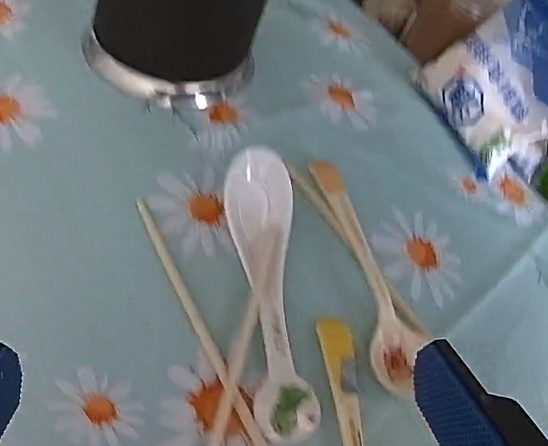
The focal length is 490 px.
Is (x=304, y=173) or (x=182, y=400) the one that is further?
(x=304, y=173)

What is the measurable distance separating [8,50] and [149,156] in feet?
0.428

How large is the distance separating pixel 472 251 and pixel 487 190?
7.0cm

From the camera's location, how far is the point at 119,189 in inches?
9.65

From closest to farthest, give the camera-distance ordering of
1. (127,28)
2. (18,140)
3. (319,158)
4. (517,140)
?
(18,140), (127,28), (319,158), (517,140)

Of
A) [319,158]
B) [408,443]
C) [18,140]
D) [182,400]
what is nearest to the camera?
[182,400]

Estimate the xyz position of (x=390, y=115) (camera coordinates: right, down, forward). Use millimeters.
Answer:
(91, -82, 366)

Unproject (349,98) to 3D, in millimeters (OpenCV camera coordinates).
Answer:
(58, -93, 359)

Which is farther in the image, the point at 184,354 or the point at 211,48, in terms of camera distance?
the point at 211,48

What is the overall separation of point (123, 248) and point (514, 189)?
30.9 cm

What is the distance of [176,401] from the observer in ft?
0.642

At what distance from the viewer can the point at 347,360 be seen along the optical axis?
0.225 meters

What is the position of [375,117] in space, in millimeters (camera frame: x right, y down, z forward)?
(76, -78, 356)

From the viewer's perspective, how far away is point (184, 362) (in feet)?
0.676

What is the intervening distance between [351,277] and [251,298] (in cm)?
6.2

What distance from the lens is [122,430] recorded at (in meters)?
0.180

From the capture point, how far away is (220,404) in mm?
200

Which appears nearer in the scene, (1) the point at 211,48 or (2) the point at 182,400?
(2) the point at 182,400

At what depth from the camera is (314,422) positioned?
0.206 meters

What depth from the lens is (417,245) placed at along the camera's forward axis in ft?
0.970

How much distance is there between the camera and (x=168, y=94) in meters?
0.292

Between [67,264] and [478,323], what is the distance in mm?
232

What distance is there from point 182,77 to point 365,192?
134 mm
